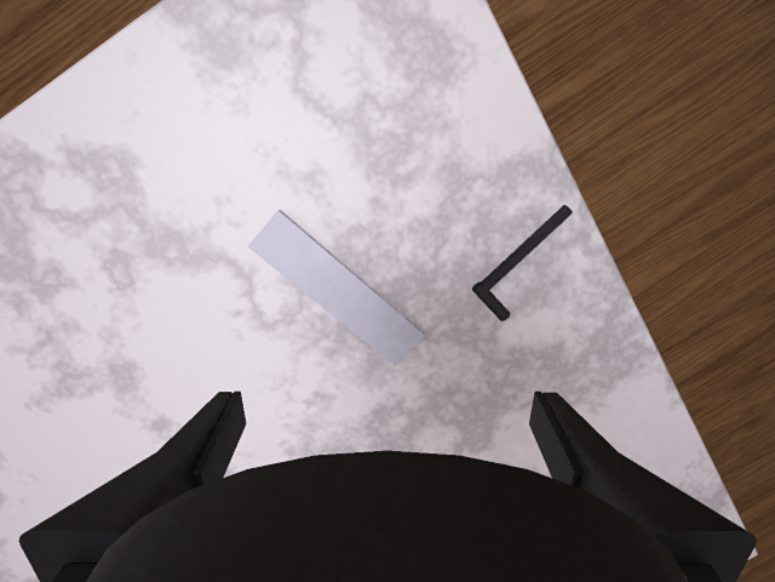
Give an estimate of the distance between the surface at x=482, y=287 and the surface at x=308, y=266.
About 114 mm.
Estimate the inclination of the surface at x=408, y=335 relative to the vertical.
About 90 degrees.
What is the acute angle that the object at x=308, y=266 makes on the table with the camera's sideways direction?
About 42 degrees.
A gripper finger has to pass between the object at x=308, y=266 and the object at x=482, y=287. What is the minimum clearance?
About 43 mm.
